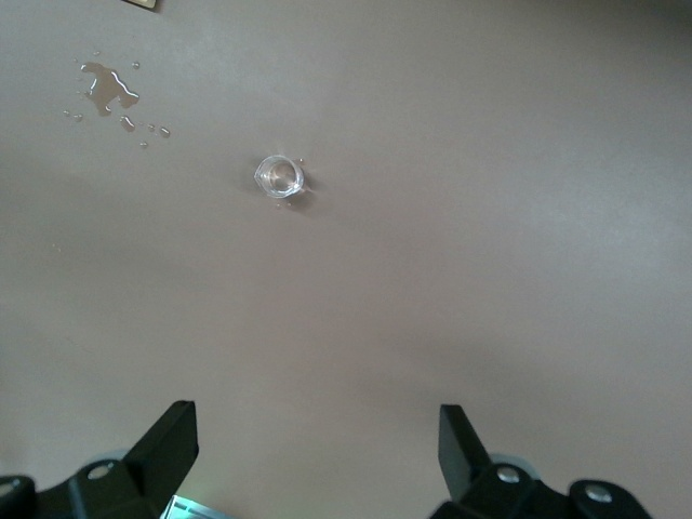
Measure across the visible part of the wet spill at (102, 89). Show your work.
Real size ≈ 4.6 cm
Endpoints: (91, 100), (118, 76)
Size in pixels = √((118 − 91)² + (100 − 76)²) = 36 px
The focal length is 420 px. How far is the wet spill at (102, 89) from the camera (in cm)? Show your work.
Depth = focal length × real size / size in pixels = 420 × 4.6 / 36 = 53.7 cm
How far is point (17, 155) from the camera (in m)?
0.544
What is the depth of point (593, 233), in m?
0.535
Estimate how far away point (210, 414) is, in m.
0.599
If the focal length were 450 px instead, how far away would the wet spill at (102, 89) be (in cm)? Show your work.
Depth = focal length × real size / size in pixels = 450 × 4.6 / 36 = 57.5 cm
